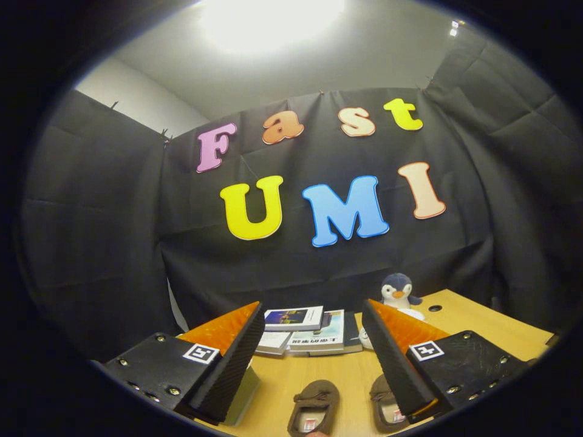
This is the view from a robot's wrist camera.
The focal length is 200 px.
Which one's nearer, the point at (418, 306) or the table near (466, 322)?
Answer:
the table near (466, 322)
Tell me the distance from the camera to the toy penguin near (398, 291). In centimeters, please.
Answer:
51.1 centimetres
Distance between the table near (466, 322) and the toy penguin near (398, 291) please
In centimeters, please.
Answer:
29.0 centimetres
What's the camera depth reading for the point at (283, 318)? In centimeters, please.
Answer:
62.0 centimetres
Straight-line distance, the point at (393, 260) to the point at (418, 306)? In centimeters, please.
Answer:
26.6 centimetres
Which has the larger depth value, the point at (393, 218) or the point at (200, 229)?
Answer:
the point at (200, 229)
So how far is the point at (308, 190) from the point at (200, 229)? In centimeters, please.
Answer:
61.5 centimetres
